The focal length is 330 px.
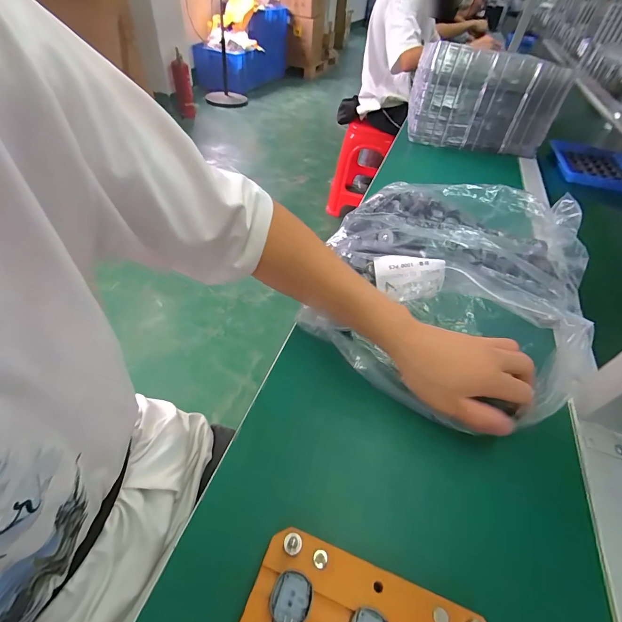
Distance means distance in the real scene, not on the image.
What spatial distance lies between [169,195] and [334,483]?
0.262 meters

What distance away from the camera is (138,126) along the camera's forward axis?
0.709ft

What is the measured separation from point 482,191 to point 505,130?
409 mm

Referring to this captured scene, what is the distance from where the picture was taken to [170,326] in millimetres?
1221

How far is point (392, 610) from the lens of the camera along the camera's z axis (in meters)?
0.205

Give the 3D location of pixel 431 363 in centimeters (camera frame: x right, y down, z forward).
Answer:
(10.4, 4.5, 27.9)

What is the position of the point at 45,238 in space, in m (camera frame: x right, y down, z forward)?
(-0.144, -0.039, 0.177)

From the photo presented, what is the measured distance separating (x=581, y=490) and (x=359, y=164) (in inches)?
73.58

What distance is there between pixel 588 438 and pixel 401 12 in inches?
54.51

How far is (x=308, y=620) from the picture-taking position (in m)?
0.200

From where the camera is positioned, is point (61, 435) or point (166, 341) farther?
point (166, 341)

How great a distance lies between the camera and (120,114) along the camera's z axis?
0.204 meters

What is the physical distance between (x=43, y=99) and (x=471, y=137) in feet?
2.690

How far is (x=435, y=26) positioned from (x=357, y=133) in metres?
0.487

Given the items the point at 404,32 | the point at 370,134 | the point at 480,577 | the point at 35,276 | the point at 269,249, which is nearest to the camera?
the point at 35,276

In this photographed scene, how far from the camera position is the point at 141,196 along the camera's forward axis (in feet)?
0.741

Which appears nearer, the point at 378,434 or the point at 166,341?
the point at 378,434

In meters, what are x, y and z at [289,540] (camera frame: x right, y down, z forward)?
(-0.015, 0.154, 0.219)

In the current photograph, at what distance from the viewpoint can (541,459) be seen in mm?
288

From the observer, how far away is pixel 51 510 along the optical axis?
0.732 ft

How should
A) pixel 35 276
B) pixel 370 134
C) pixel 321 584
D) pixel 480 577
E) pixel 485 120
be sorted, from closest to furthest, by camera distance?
pixel 35 276, pixel 321 584, pixel 480 577, pixel 485 120, pixel 370 134

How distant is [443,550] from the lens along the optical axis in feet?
0.806
